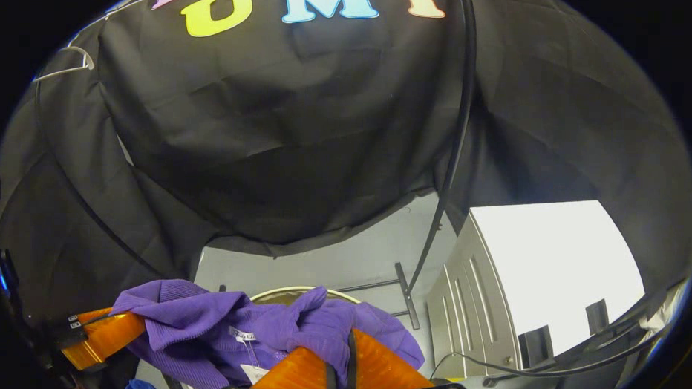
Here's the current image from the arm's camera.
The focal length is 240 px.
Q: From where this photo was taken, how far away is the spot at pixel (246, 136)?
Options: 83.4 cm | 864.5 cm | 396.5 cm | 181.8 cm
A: 83.4 cm
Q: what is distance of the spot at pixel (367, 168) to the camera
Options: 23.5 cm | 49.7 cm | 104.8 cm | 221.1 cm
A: 104.8 cm
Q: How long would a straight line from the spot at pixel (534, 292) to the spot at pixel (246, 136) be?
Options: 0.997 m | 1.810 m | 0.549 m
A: 0.997 m
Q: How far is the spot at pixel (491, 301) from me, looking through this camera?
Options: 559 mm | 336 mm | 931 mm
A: 336 mm
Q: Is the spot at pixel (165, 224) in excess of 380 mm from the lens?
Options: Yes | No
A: Yes
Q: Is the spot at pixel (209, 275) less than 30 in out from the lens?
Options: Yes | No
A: No
